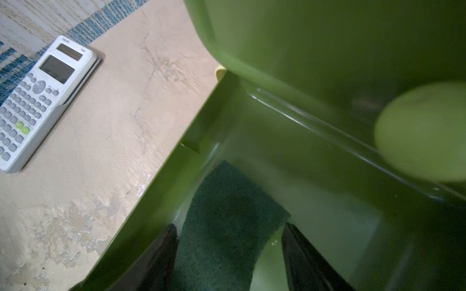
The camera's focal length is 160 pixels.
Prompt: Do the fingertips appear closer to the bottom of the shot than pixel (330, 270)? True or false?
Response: false

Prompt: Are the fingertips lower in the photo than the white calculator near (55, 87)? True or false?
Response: true

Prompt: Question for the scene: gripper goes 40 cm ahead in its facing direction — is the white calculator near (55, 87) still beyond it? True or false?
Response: false

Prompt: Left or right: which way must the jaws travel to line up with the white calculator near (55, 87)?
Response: left

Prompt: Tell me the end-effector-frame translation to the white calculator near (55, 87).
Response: left: 22.8 cm, up: 5.5 cm and forward: 15.5 cm

